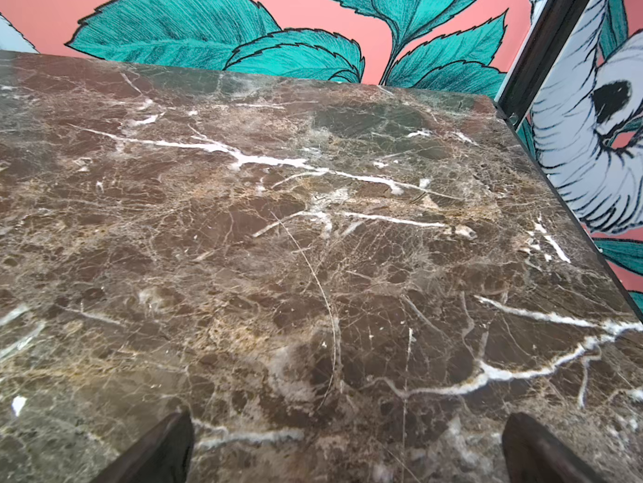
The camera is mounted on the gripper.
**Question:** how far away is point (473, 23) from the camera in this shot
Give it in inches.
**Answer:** 14.2

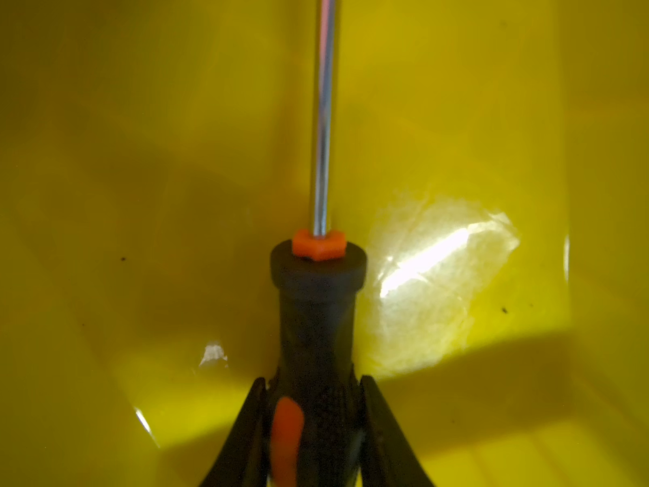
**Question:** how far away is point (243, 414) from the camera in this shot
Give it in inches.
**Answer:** 2.7

